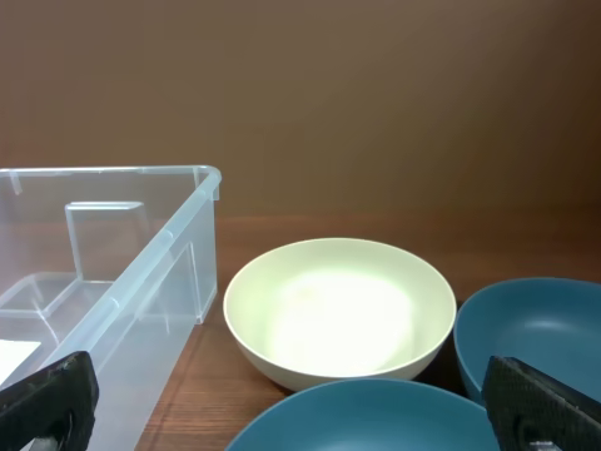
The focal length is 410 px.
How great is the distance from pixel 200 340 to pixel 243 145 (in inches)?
11.98

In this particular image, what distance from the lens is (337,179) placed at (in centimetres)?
61.1

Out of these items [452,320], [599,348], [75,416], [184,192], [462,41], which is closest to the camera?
[75,416]

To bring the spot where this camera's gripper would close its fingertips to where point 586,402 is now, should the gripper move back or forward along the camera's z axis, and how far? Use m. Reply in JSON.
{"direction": "back", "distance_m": 0.026}

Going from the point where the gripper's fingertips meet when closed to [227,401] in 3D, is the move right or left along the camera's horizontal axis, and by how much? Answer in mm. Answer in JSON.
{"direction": "left", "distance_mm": 58}

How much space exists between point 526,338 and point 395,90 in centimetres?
35.1

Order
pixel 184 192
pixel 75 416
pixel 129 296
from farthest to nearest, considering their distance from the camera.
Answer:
pixel 184 192 → pixel 129 296 → pixel 75 416

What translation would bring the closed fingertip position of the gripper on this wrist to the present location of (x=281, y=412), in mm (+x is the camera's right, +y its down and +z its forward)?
(-12, 85, 165)

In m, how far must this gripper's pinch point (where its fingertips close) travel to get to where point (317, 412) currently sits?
0.197

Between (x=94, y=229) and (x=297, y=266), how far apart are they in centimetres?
23.1

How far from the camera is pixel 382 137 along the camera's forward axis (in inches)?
22.87

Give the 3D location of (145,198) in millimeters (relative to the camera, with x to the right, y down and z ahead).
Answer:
(-170, -30, 445)

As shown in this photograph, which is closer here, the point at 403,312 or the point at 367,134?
the point at 403,312

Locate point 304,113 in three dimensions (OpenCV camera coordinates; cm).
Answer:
(0.6, -15.7, 56.8)

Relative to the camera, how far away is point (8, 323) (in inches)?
16.28

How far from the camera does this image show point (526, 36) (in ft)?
1.711

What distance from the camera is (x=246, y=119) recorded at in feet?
1.880

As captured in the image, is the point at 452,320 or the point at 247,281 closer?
the point at 452,320

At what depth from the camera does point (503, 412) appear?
0.287 feet

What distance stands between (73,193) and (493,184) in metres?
0.572

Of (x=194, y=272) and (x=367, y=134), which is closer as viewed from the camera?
(x=194, y=272)

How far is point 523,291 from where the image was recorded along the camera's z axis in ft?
1.203

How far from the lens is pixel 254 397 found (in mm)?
323

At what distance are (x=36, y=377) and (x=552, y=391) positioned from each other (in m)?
0.096

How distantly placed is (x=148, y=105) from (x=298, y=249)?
1.017 feet

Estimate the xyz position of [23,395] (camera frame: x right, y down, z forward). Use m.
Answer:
(-0.048, 0.029, 0.070)

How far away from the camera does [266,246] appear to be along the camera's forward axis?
1.802 ft
